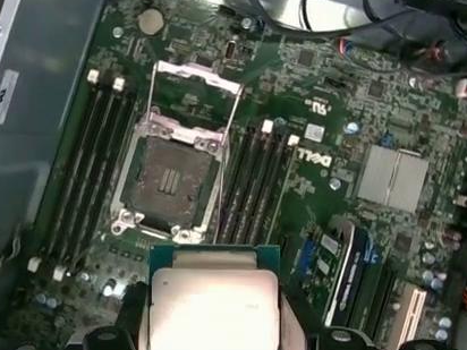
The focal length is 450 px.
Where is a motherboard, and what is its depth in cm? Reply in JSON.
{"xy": [217, 129], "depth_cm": 34.8}
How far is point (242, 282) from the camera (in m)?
0.150
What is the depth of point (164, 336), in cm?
14.9
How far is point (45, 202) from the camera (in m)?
0.350
